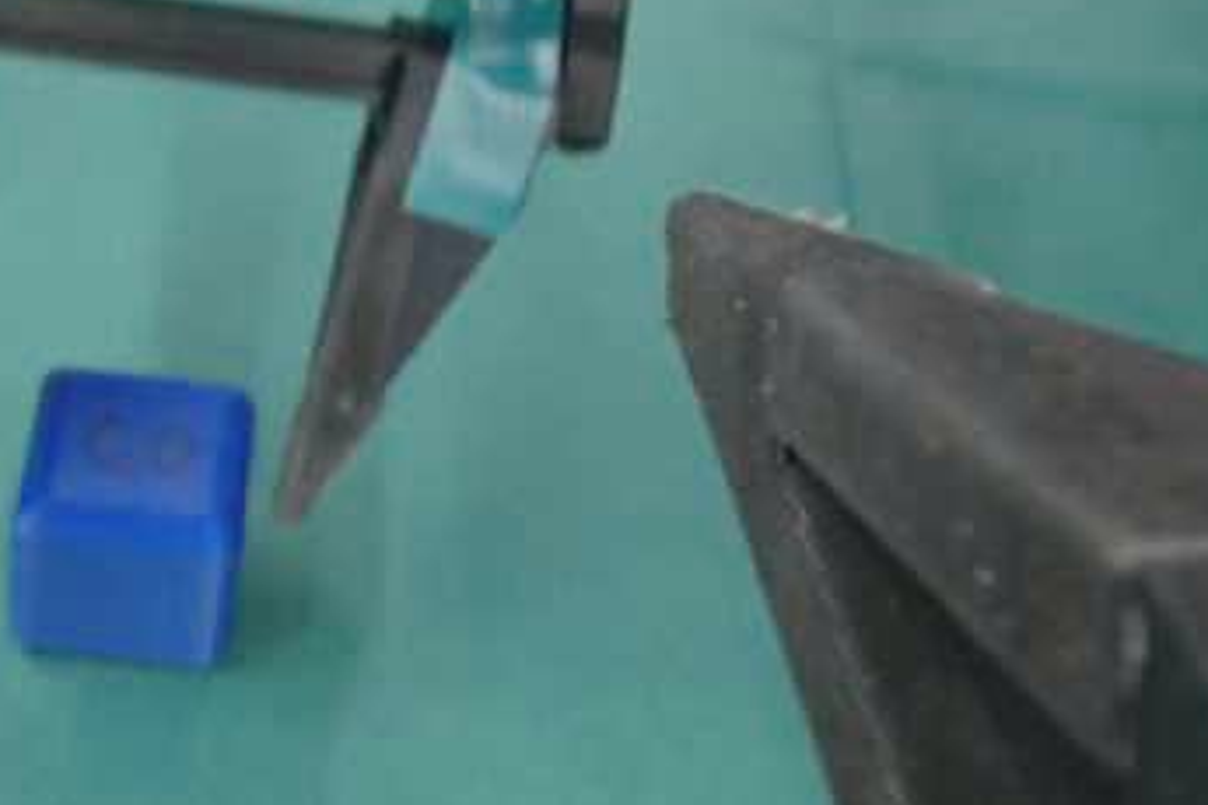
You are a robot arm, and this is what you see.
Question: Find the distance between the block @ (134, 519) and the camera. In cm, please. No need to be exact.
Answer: ~39 cm

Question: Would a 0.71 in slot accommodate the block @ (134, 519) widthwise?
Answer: no

